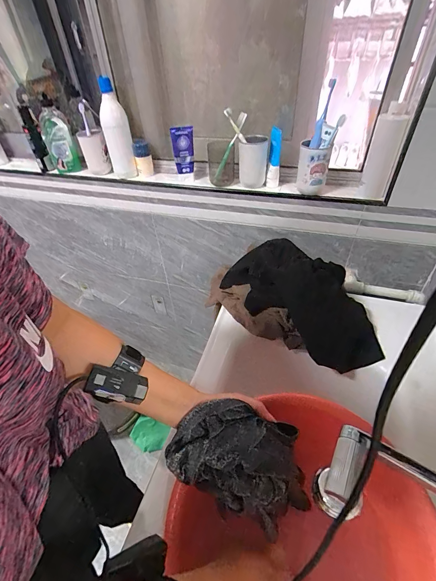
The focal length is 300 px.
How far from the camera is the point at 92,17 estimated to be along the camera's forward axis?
2.380ft

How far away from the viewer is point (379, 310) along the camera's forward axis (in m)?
0.737

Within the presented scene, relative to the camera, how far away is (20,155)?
3.684ft

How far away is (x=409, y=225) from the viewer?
78.3 cm

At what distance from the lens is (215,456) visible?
37.4 cm

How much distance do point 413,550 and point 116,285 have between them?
3.968ft

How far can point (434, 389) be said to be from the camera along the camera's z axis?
1.785 ft

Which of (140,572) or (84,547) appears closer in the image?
(140,572)

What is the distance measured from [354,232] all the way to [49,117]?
962mm

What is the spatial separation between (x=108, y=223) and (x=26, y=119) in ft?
1.248

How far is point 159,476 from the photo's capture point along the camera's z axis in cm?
45.2

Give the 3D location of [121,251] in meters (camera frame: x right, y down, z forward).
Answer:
(-0.368, -0.151, 1.132)

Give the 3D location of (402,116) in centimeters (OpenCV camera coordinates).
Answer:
(43.2, -40.8, 69.5)

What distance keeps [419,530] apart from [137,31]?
113.6cm

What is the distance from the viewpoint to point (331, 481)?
1.029 feet

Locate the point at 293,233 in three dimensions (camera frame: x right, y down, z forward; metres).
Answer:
(0.225, -0.171, 0.886)

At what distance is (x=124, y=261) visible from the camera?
3.841ft

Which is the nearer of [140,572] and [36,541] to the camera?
[36,541]

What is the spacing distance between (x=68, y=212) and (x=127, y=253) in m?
0.258

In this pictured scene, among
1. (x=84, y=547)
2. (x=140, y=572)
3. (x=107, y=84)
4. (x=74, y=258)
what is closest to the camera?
(x=140, y=572)

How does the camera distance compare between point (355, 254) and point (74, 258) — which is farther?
point (74, 258)

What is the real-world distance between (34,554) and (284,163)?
0.956 metres

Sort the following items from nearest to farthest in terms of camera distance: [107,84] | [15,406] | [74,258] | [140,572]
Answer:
1. [15,406]
2. [140,572]
3. [107,84]
4. [74,258]
